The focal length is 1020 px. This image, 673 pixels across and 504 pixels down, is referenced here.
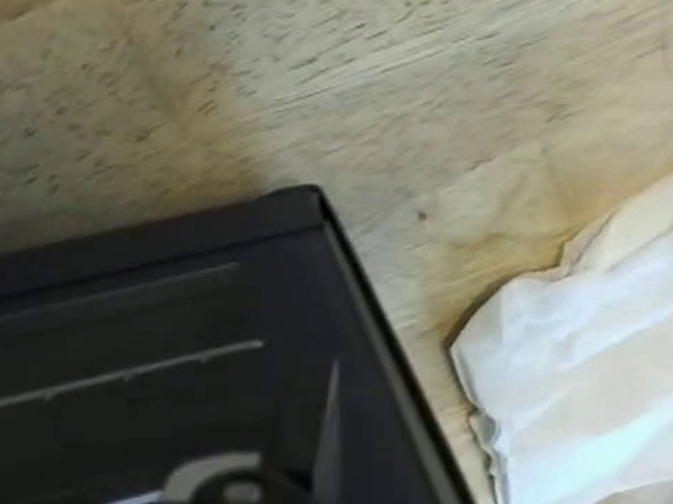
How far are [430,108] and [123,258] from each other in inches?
5.29

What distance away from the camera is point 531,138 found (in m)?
0.420

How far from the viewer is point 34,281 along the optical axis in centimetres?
34.6

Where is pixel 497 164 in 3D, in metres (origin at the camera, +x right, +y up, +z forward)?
(0.067, 0.037, 0.422)

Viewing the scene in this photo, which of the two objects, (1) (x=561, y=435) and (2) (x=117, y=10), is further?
(1) (x=561, y=435)

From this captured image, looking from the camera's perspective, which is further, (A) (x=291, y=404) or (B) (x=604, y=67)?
(B) (x=604, y=67)

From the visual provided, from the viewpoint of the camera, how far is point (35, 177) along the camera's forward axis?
0.382 m

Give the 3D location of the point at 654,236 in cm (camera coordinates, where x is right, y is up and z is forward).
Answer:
(14.4, 0.7, 45.2)

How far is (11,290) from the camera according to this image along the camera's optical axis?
34.3cm

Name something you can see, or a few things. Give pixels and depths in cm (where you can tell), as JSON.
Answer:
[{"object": "black microwave", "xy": [306, 351]}, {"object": "paper towel", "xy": [627, 364], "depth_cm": 46.8}]

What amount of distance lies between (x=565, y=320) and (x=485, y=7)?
0.146 metres

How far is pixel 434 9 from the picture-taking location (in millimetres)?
386

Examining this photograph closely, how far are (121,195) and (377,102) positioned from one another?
0.104 metres

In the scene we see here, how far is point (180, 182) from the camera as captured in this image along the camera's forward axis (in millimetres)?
396

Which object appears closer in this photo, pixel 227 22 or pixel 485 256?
pixel 227 22

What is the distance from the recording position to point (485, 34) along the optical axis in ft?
1.294

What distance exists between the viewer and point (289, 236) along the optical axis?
358mm

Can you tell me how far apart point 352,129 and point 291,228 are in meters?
0.060
